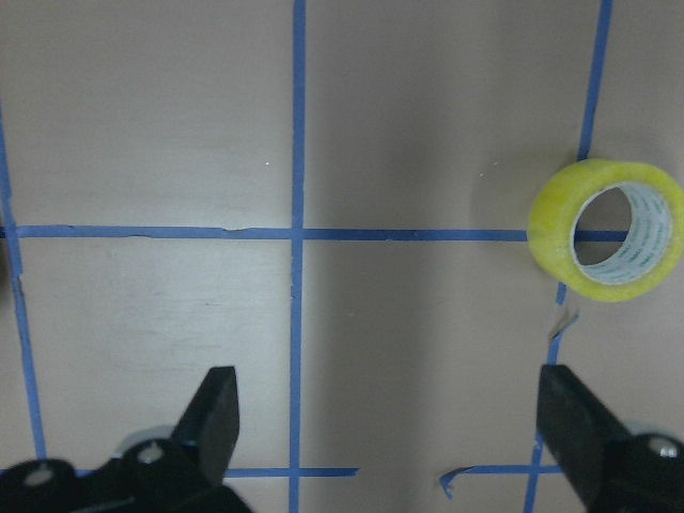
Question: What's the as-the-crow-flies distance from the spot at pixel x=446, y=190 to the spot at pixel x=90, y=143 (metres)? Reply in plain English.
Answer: Going straight from the spot at pixel x=446, y=190 to the spot at pixel x=90, y=143 covers 0.290 metres.

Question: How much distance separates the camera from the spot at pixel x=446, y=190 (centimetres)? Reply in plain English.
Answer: The z-distance from the camera to the spot at pixel x=446, y=190 is 41.6 centimetres.

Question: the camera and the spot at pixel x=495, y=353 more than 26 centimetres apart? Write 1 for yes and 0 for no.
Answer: 1

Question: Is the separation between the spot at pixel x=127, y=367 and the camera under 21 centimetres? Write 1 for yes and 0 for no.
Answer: 0

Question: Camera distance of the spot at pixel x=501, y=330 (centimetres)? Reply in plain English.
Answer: The range from the camera to the spot at pixel x=501, y=330 is 44.0 centimetres.

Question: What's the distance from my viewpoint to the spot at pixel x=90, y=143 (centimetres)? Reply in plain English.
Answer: The z-distance from the camera to the spot at pixel x=90, y=143 is 39.1 centimetres.

